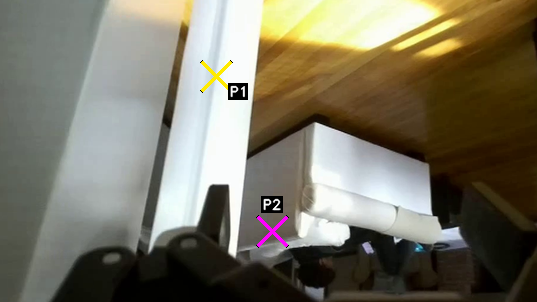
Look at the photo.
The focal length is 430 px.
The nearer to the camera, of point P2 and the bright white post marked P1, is the bright white post marked P1.
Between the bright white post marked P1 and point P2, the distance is 2.28 m.
